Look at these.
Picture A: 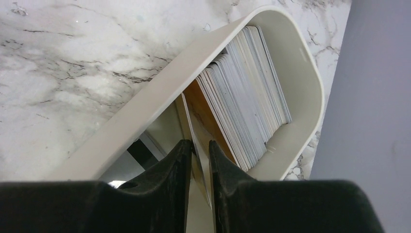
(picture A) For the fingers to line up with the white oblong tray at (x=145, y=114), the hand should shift 1.1 inches left.
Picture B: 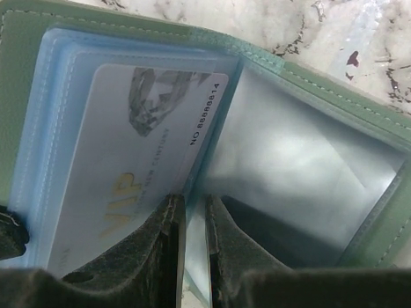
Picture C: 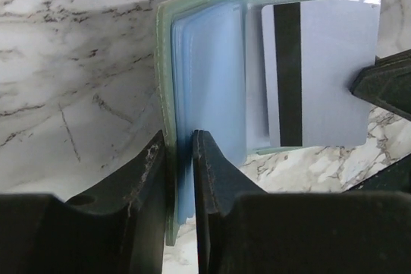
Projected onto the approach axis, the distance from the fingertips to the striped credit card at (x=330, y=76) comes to 1.3 inches.
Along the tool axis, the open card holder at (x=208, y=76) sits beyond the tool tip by 0.8 inches.
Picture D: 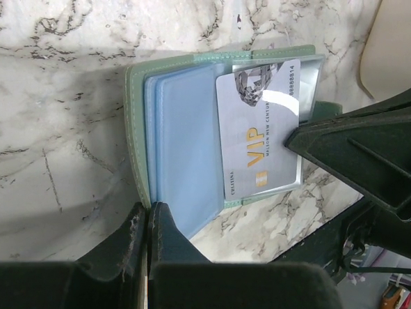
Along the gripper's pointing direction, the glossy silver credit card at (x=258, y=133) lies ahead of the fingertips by 2.2 inches.
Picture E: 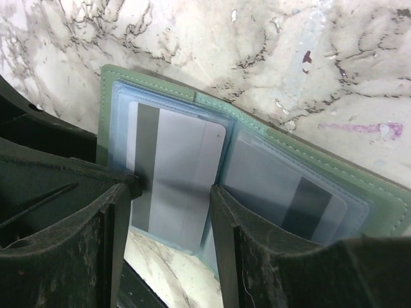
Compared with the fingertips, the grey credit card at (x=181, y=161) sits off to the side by 0.3 inches right.
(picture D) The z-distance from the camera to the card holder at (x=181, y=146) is 5.9 inches.
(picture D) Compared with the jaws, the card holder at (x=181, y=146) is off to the right.
